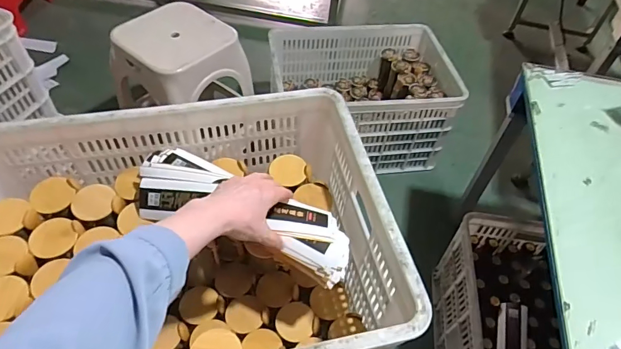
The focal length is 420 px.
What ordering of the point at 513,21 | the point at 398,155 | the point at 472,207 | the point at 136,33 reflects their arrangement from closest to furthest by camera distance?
the point at 136,33 → the point at 472,207 → the point at 398,155 → the point at 513,21

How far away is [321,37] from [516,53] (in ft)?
3.480

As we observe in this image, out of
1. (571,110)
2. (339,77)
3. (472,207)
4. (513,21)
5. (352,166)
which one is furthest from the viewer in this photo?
(513,21)

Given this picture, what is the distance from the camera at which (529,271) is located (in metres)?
1.012

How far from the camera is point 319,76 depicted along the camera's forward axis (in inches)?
62.24

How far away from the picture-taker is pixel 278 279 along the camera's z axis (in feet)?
2.443

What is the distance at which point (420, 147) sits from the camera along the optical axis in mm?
1418

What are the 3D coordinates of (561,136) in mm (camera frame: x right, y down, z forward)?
(496, -74, 837)

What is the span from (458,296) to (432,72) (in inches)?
30.23

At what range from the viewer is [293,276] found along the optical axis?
74.5 cm

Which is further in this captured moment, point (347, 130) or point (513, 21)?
point (513, 21)

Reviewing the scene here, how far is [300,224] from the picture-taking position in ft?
2.029

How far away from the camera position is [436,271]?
1251 mm

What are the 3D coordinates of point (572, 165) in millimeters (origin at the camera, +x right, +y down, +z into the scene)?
(494, -17, 796)

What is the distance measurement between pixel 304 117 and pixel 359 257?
257 millimetres

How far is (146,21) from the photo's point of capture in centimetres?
121.3

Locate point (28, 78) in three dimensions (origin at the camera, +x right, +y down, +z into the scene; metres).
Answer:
(-0.665, -0.226, 0.998)

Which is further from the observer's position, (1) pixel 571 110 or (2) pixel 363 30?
(2) pixel 363 30

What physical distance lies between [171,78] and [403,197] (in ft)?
2.734

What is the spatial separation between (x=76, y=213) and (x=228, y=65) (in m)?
0.695

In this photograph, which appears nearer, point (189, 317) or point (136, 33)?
point (189, 317)

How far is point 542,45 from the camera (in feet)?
6.276

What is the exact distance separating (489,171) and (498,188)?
0.437m
